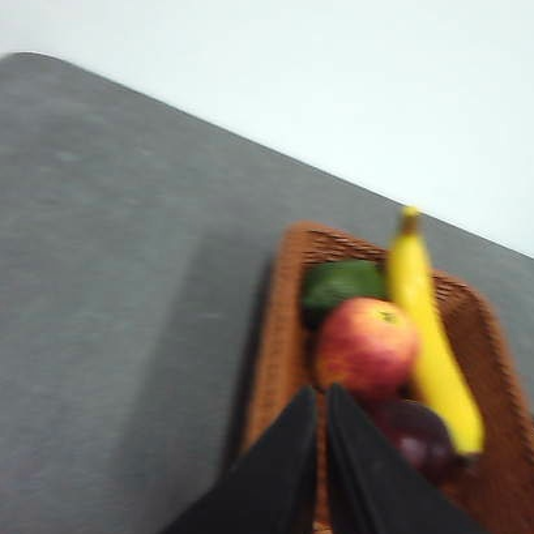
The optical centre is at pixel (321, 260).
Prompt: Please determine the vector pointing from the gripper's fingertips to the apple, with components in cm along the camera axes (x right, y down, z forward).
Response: (2.8, 2.5, 25.7)

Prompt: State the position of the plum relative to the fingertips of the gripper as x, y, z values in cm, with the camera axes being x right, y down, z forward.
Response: (5.2, 6.9, 20.8)

